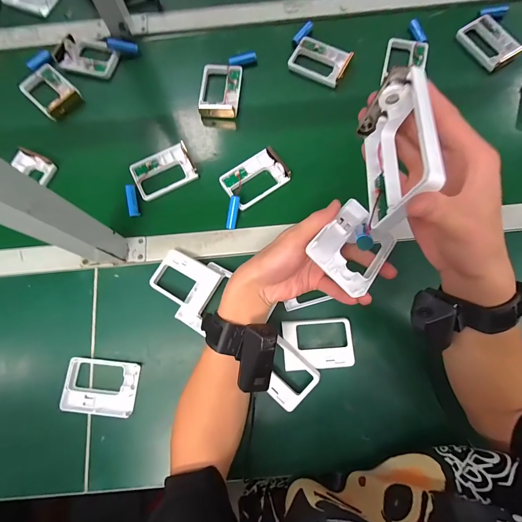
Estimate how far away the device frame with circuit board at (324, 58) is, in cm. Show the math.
Endpoints: (294, 50), (344, 71)
Physical span ≈ 9.6 cm
Span in pixels = √((344 - 294)² + (71 - 50)²) = 54 px
Focal length ≈ 290 px
Depth = focal length · physical span / span in pixels = 290 · 9.6 / 54 = 51.6 cm
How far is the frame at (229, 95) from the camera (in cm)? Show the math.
Endpoints: (220, 64), (220, 119)
Physical span ≈ 9.4 cm
Span in pixels = 119 - 64 = 55 px
Depth = focal length · physical span / span in pixels = 290 · 9.4 / 55 = 49.6 cm
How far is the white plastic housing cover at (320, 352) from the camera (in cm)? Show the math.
Endpoints: (284, 351), (353, 346)
Physical span ≈ 9.3 cm
Span in pixels = √((353 - 284)² + (351 - 346)²) = 69 px
Depth = focal length · physical span / span in pixels = 290 · 9.3 / 69 = 39.1 cm
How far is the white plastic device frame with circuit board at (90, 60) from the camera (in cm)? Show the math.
Endpoints: (54, 50), (117, 64)
Physical span ≈ 12.0 cm
Span in pixels = √((117 - 54)² + (64 - 50)²) = 65 px
Depth = focal length · physical span / span in pixels = 290 · 12.0 / 65 = 53.5 cm
